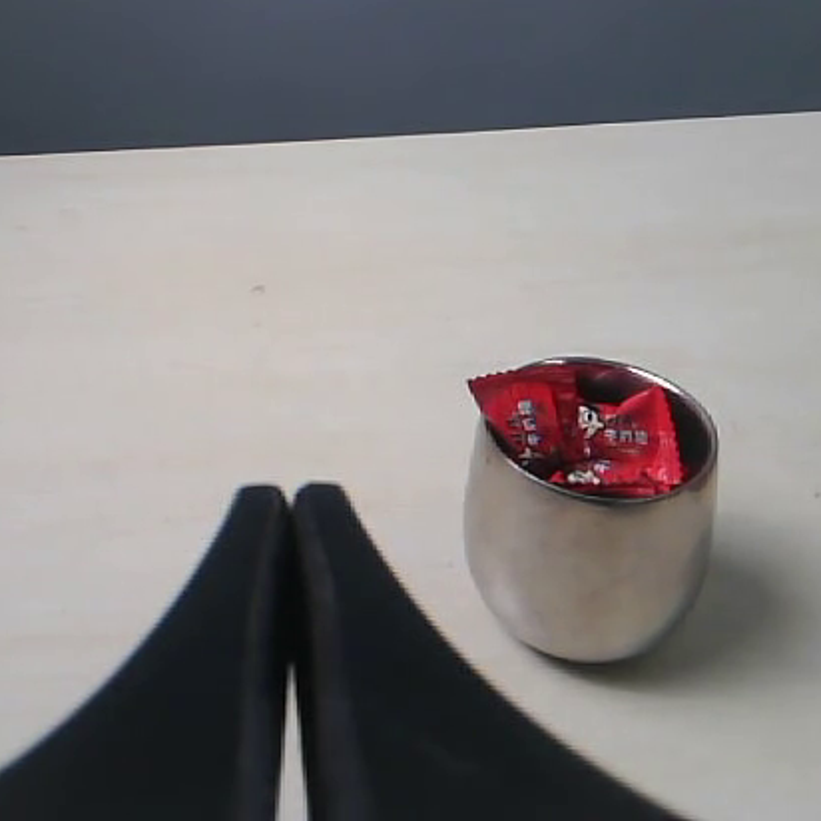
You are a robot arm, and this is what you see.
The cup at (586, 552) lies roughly 20.4 cm from the fingertips.
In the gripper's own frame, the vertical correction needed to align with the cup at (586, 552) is 10.4 cm down.
